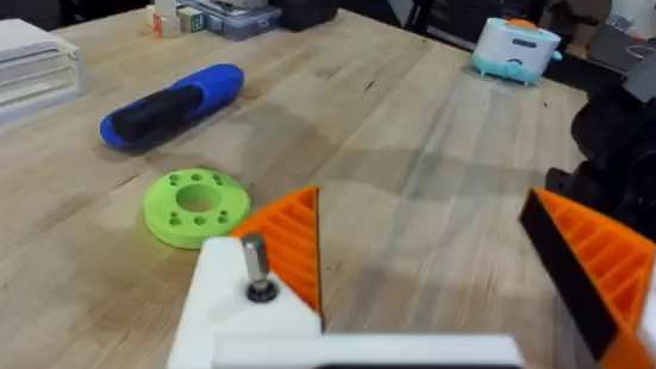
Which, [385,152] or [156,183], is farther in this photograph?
[385,152]

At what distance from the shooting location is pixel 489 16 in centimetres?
173.7

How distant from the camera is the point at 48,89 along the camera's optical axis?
47.2 centimetres

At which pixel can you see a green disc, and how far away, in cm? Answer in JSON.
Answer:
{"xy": [197, 205], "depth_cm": 39.0}

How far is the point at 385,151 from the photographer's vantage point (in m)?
0.535

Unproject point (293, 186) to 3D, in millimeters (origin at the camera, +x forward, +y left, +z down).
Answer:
(444, 36, 2)

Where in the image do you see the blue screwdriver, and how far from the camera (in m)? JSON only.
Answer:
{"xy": [169, 107], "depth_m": 0.437}

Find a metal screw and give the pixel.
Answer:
(255,263)

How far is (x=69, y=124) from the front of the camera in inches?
17.68

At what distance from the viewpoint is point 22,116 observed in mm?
444

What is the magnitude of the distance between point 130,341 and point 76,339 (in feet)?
0.107

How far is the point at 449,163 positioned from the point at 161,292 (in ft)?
1.217

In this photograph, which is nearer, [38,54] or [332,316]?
[332,316]

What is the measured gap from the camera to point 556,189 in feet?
1.698

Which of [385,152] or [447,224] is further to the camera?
[385,152]

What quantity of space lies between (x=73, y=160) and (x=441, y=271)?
35.9 cm

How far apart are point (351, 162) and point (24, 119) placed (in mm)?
347

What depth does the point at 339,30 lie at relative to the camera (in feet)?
2.819

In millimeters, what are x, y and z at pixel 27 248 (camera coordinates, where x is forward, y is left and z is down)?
(321, 225, 48)

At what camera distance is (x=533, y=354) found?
0.342 meters
